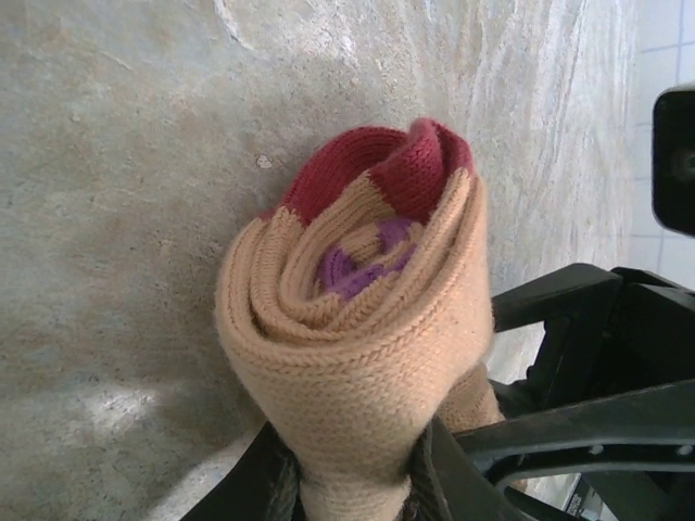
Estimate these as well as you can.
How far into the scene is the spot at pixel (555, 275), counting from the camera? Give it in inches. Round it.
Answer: About 6in
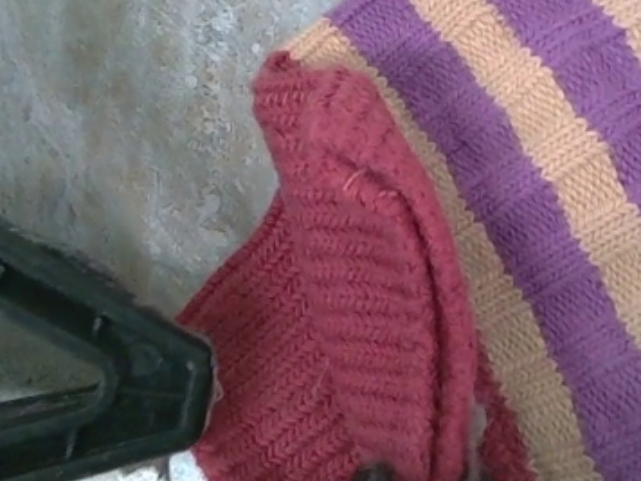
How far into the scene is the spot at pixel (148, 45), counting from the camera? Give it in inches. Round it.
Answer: About 5in
